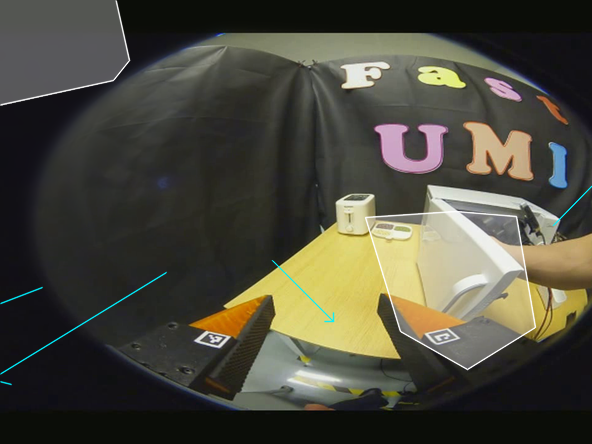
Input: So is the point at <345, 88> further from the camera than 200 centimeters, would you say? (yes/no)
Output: no
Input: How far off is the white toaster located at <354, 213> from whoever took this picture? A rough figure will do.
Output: about 71 centimeters
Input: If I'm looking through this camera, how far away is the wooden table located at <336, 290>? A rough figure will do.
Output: about 44 centimeters
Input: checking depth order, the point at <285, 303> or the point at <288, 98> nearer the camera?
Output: the point at <285, 303>
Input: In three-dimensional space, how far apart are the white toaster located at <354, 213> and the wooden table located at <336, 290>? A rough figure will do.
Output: about 37 centimeters
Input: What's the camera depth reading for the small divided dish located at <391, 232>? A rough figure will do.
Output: about 72 centimeters
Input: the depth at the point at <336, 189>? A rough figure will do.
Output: about 92 centimeters
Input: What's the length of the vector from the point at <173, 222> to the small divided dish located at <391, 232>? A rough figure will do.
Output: about 80 centimeters
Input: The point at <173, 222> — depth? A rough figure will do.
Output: about 55 centimeters
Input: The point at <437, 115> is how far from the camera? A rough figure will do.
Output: about 51 centimeters
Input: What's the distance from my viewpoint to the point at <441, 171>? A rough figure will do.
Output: about 60 centimeters
